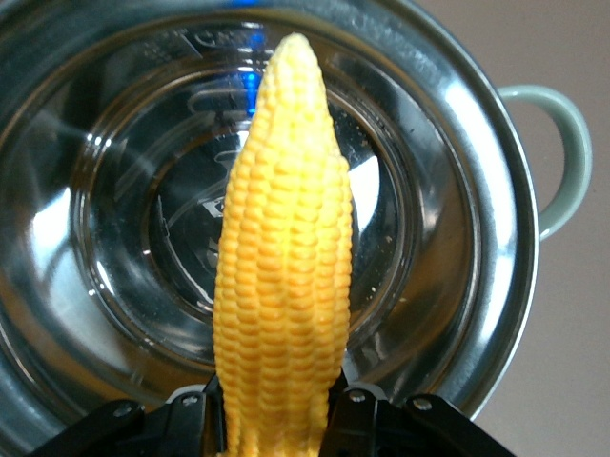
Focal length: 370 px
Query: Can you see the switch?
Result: No.
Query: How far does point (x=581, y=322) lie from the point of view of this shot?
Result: Approximately 12.8 inches.
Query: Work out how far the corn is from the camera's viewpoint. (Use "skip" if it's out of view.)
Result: Approximately 4.2 inches.
